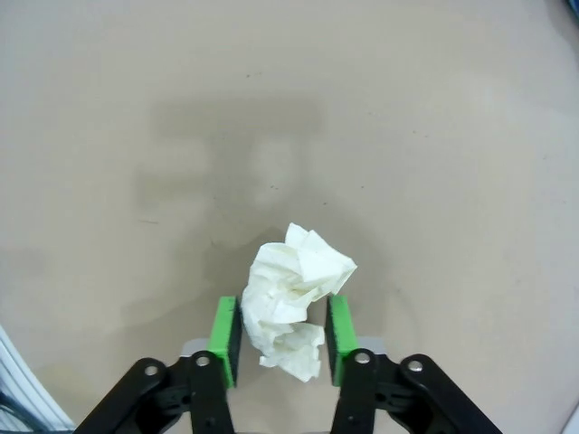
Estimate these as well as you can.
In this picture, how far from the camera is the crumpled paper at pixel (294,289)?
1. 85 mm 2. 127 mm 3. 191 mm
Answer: 2
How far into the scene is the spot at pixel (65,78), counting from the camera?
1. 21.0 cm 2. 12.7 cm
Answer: 2
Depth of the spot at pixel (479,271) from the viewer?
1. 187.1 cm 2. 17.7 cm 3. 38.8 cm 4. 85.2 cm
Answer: 2
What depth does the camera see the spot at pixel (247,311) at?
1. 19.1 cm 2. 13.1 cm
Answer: 2
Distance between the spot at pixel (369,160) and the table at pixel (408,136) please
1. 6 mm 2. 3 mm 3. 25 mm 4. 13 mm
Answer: 3
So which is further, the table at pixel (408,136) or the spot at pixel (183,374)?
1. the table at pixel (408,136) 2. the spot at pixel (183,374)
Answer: 1
